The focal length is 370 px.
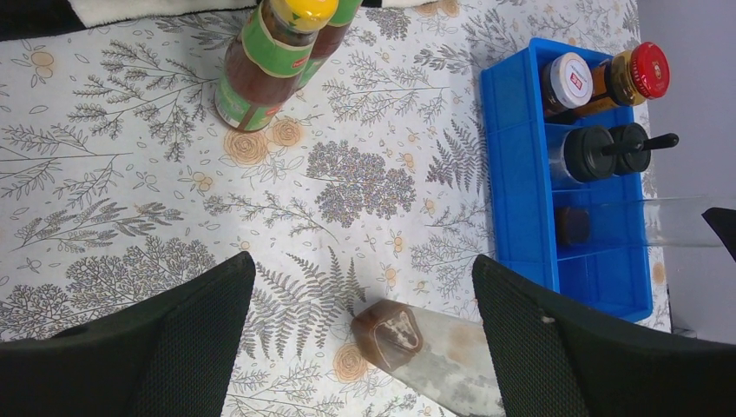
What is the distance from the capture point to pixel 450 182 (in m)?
0.45

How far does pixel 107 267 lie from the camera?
0.946ft

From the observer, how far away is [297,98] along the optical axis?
0.37 m

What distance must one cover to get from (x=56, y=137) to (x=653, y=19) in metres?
0.97

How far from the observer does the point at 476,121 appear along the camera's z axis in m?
0.48

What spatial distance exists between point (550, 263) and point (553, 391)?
353mm

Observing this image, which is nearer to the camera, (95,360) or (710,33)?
(95,360)

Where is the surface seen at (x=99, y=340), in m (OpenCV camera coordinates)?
(-0.047, 0.022, 0.064)

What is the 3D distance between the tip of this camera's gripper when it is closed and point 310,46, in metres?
0.13

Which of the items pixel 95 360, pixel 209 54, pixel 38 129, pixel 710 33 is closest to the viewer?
pixel 95 360

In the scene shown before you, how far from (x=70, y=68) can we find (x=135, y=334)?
314mm

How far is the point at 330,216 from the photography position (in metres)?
0.38

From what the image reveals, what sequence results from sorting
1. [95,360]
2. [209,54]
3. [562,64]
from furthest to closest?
[562,64]
[209,54]
[95,360]

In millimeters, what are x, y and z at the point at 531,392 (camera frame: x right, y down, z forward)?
(43, 47, 98)

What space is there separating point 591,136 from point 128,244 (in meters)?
0.46

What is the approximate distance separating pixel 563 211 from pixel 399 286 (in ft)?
0.85

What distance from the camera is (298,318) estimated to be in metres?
0.36

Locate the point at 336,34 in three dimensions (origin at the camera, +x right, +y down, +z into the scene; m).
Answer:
(-0.024, -0.126, 0.263)

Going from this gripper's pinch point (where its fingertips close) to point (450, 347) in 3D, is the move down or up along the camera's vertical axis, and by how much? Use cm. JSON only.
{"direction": "down", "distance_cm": 8.2}

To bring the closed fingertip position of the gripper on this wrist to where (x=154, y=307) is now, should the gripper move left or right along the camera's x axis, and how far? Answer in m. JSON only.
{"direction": "left", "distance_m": 0.050}

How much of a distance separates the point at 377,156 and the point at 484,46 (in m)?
0.23

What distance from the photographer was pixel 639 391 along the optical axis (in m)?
0.06

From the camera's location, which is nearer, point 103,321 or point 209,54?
point 103,321

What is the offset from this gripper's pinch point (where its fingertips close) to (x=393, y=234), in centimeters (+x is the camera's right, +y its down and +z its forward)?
(2.8, 0.5, 26.2)

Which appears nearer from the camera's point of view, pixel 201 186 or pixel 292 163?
pixel 201 186

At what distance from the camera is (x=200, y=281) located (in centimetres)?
11.0

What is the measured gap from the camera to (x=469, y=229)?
1.521 feet
